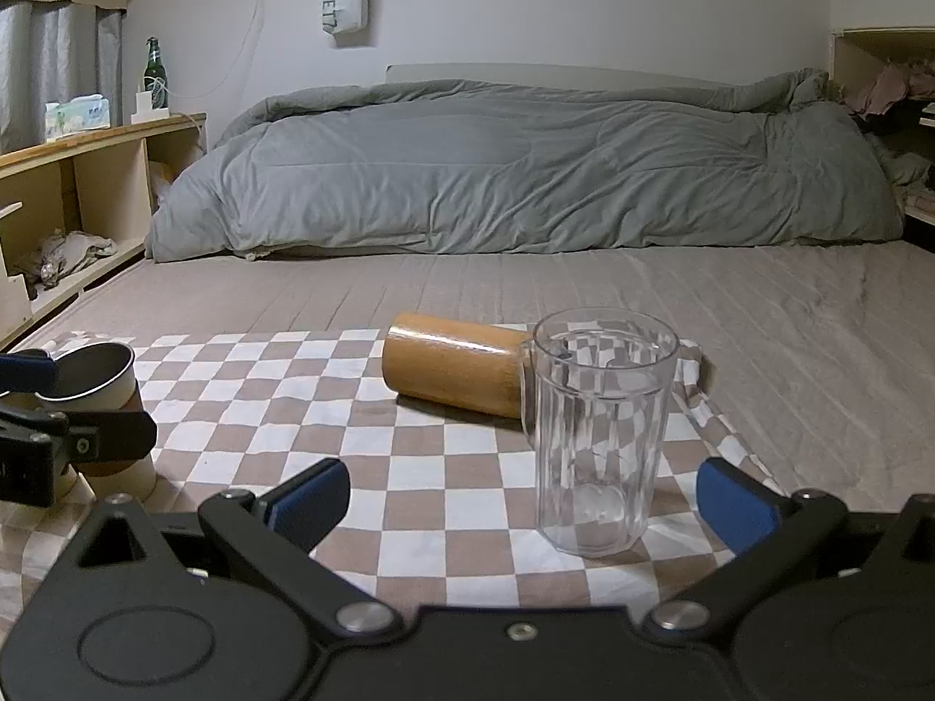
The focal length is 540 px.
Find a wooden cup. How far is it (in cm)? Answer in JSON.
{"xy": [454, 361], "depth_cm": 40.4}
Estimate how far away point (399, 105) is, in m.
1.239
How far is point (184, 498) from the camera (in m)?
0.313
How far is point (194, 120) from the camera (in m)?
1.231
